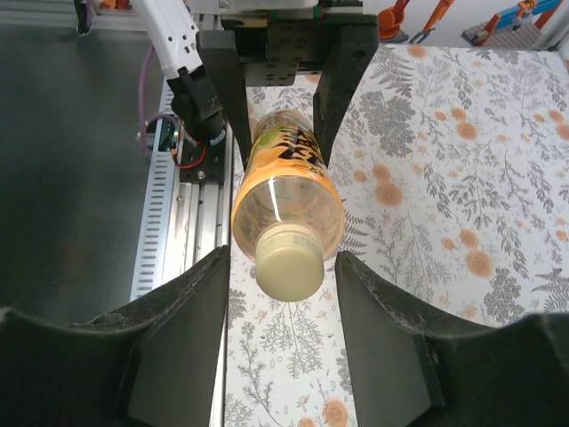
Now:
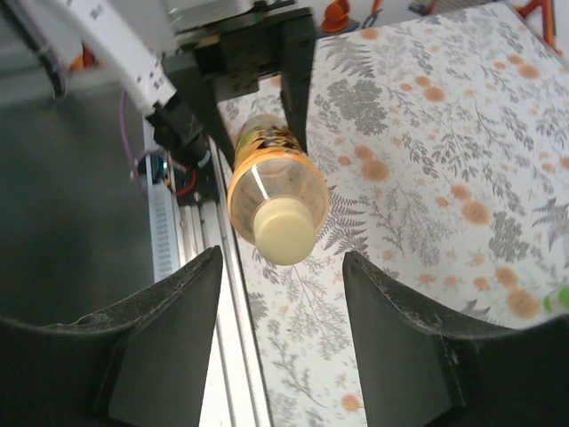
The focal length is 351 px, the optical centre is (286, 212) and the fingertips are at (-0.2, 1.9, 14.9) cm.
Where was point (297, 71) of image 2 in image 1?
[341, 80]
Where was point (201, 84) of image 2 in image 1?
[235, 69]
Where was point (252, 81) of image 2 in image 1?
[288, 74]
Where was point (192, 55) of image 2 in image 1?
[233, 35]
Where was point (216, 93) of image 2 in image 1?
[247, 77]
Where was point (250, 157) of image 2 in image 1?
[269, 166]
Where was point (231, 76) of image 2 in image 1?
[268, 64]
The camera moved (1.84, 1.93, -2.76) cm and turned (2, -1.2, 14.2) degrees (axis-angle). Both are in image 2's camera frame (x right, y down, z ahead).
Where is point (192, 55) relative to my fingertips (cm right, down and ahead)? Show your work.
Same point in image 1: (233, 35)
Lens distortion: small
Corrected for the turn = (233, 35) rotated by (-2, 1.2, -14.2) degrees = (202, 68)
Parallax in y = 68 - 55 = 13 px
Pixels from centre = 68 - 212 = -144 px
Depth = (focal length * move down - pixels from centre * move ahead) / parallax = (351 * 1.93 - (-144) * (-2.76)) / 13 = (677.43 - 397.44) / 13 = 279.99 / 13 = 21.5 cm
Right of the camera = (x - centre x) * depth / focal length = (192 - 286) * 21.5 / 351 = -5.8 cm
Down from the camera = (y - centre y) * depth / focal length = (55 - 212) * 21.5 / 351 = -9.6 cm
From the fingertips = (right, down, depth) - fingertips = (-5.8, -9.6, 21.5) - (-0.2, 1.9, 14.9) = (-5.6, -11.5, 6.6) cm
If I closed now, would that point be between the fingertips? no
